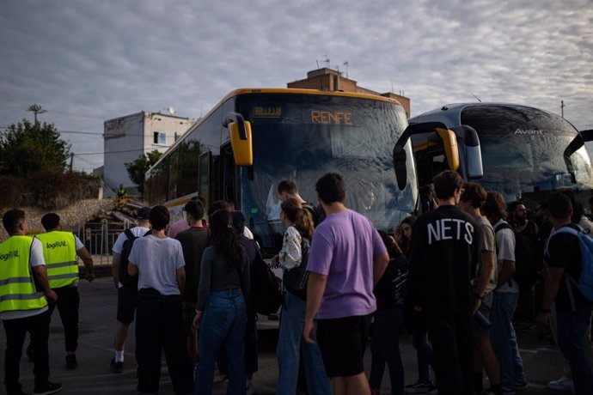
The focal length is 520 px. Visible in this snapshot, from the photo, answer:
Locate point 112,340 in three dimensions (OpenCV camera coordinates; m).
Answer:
(-3.04, 2.36, 8.55)

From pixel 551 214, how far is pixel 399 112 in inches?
146

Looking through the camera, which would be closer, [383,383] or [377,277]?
[377,277]

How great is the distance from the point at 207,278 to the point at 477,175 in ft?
14.9

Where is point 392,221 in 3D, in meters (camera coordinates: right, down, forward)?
(1.35, 0.33, 7.32)

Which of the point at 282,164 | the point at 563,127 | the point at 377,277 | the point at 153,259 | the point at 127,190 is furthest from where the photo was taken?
the point at 127,190

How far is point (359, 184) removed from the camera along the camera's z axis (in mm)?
7383

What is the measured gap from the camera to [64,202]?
32.7 m

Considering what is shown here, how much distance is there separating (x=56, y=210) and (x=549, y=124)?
29.9 m

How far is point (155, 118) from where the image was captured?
207 ft

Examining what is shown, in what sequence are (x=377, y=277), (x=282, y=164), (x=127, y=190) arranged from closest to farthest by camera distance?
(x=377, y=277) < (x=282, y=164) < (x=127, y=190)

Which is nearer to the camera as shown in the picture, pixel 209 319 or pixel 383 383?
pixel 209 319

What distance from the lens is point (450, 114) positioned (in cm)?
1018

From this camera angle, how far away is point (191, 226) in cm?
586

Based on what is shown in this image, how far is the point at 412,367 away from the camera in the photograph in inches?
250

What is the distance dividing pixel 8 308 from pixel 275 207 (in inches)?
130

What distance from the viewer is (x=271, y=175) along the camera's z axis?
23.5 ft

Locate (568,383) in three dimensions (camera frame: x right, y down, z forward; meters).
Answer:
(2.81, 1.92, 5.37)

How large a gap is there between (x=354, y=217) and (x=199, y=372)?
2.04m

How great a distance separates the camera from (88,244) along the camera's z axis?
77.6 feet

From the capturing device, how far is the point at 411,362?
6582mm

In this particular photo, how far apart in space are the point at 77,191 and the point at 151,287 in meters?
30.7

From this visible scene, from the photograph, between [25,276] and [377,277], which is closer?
[377,277]
